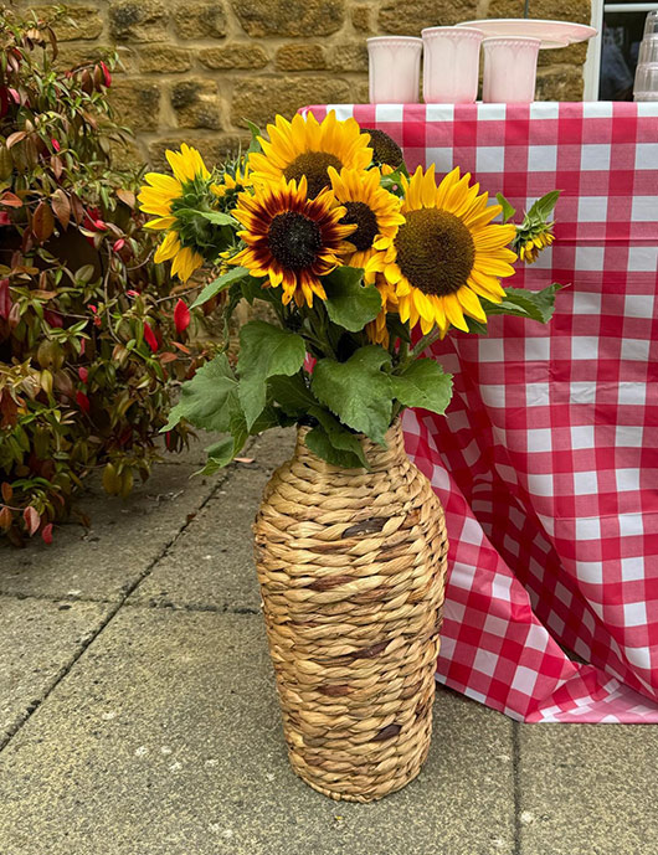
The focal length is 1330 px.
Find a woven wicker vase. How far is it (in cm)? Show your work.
Location: (351, 617)
Edge pixels: (359, 799), (363, 442)
Size in the image = √((363 − 359)² + (799 − 442)²) = 357 px
Physical size ≈ 47.0 cm
Distance from the camera = focal length × physical size ÷ size in the image = 1330 × 47.0 ÷ 357 = 175.1 cm
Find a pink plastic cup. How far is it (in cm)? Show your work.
Location: (451, 65)
Edge pixels: (447, 103), (453, 27)
Size in the image = √((453 − 447)² + (103 − 27)²) = 76 px
Physical size ≈ 11.4 cm
Distance from the camera = focal length × physical size ÷ size in the image = 1330 × 11.4 ÷ 76 = 199.5 cm
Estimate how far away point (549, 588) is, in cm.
215.0
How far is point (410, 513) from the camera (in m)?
1.738
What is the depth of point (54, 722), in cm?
202.5
